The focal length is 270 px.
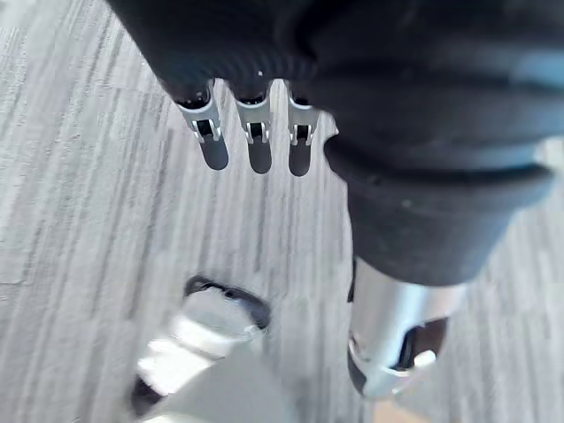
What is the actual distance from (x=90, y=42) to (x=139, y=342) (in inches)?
28.10

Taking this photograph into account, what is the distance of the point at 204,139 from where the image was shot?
18.0 cm

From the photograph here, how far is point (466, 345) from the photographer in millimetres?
626

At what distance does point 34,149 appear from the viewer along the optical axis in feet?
1.929

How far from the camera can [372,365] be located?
0.538 ft

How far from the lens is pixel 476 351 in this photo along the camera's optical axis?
0.626m

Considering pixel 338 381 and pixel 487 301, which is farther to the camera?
pixel 487 301

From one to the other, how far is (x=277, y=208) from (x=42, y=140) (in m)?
0.529

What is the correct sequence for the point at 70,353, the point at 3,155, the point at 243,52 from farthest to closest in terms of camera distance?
the point at 3,155, the point at 70,353, the point at 243,52

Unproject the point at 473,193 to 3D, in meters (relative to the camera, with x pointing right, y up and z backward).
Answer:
(0.036, 0.003, -0.050)

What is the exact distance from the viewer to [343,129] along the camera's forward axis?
6.1 cm

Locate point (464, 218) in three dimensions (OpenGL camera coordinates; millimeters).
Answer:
(40, -1, -58)

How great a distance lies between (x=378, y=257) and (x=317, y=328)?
0.530 m

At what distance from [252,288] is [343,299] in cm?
21.1

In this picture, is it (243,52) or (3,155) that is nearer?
(243,52)

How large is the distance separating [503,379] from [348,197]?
85.6 cm

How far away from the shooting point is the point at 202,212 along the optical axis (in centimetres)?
60.7

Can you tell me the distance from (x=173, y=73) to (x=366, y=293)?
122 mm

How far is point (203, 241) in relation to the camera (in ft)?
1.935

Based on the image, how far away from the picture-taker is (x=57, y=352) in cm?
49.0

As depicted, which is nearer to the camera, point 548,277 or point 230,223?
point 230,223

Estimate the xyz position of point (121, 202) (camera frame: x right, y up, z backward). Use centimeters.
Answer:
(-34.2, 2.0, -58.5)

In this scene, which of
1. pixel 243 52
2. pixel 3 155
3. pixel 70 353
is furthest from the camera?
pixel 3 155
